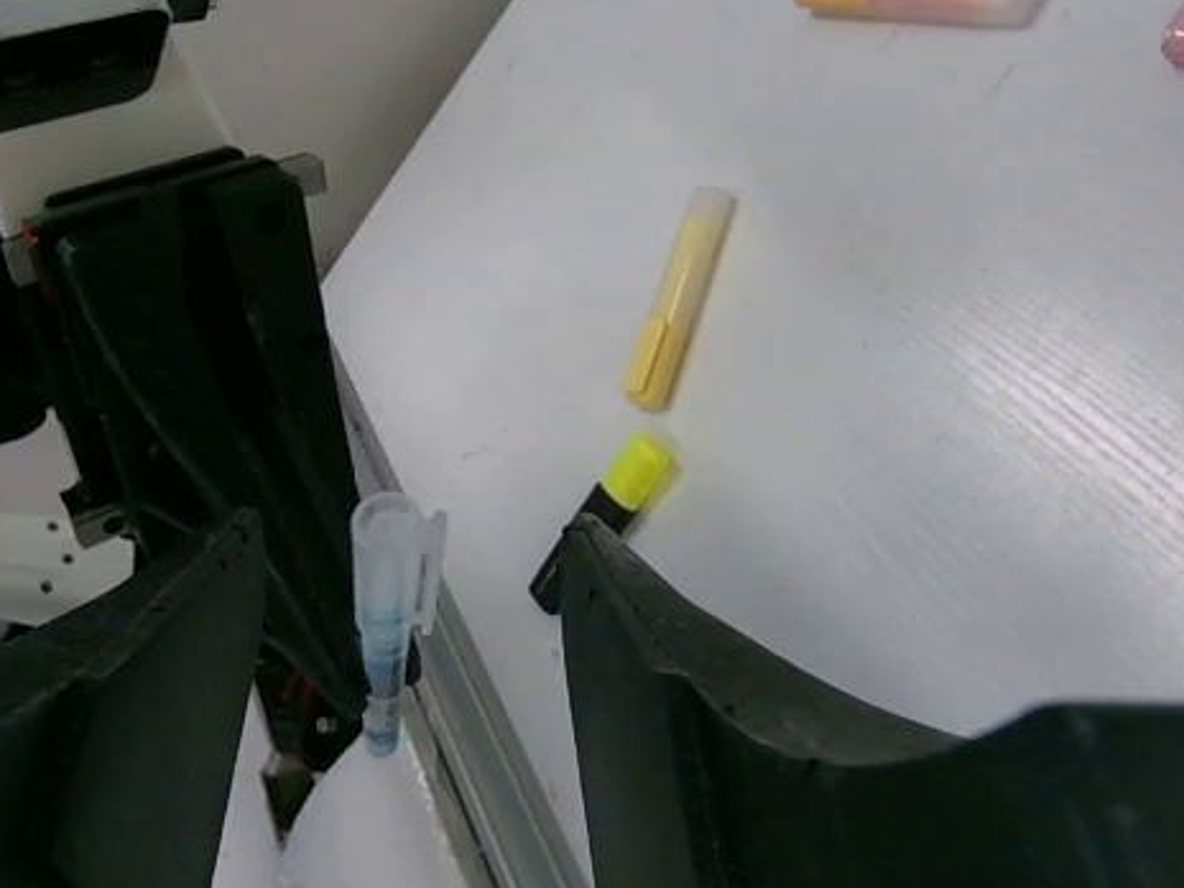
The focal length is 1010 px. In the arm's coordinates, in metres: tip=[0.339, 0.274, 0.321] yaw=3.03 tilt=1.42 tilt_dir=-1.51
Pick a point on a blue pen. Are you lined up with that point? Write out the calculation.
Blue pen: at (394, 537)
Where the gripper would land if it went straight down: (1106, 742)
Gap right in the picture ≈ -0.008 m
Gap up in the picture ≈ 0.003 m
Picture right, in the arm's axes = (cos(yaw), sin(yaw)) = (cos(3.03), sin(3.03)) = (-0.994, 0.111)
Picture up, in the arm's axes = (-sin(yaw), cos(yaw)) = (-0.111, -0.994)
Move = gap right · picture right + gap up · picture up = -0.008 · (-0.994, 0.111) + 0.003 · (-0.111, -0.994) = (0.008, -0.004) m
New position = tip + move = (0.339, 0.274) + (0.008, -0.004) = (0.347, 0.270) m
Distance to move = √(0.008² + (-0.004)²) = 0.009 m
Lined up (within 0.02 m)? 0.009 < 0.02, so yes
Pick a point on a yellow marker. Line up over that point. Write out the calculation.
Yellow marker: at (695, 251)
Where the gripper would land if it went straight down: (1106, 742)
Gap right in the picture ≈ -0.120 m
Gap up in the picture ≈ 0.253 m
Picture right, in the arm's axes = (cos(yaw), sin(yaw)) = (cos(3.03), sin(3.03)) = (-0.994, 0.111)
Picture up, in the arm's axes = (-sin(yaw), cos(yaw)) = (-0.111, -0.994)
Move = gap right · picture right + gap up · picture up = -0.120 · (-0.994, 0.111) + 0.253 · (-0.111, -0.994) = (0.091, -0.265) m
New position = tip + move = (0.339, 0.274) + (0.091, -0.265) = (0.430, 0.009) m
Distance to move = √(0.091² + (-0.265)²) = 0.280 m
Lined up before moving (within 0.02 m)? 0.280 ≥ 0.02, so no
